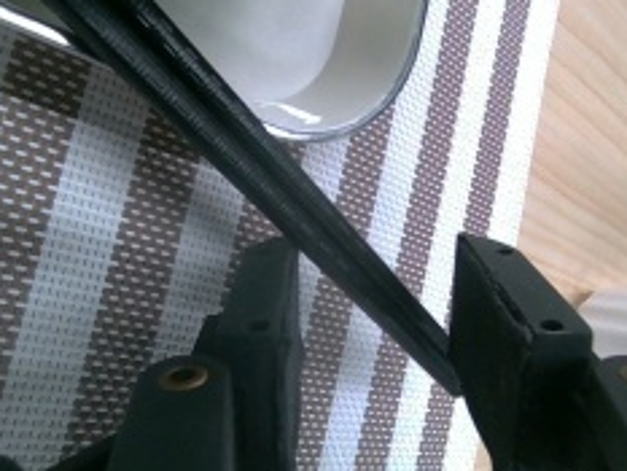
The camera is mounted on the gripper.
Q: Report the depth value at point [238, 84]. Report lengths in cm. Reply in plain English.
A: Relative to the camera, point [238, 84] sits at a depth of 11.0 centimeters.
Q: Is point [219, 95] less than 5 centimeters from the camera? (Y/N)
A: N
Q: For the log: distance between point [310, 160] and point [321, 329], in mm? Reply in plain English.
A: The 3D distance between point [310, 160] and point [321, 329] comes to 37 millimeters.
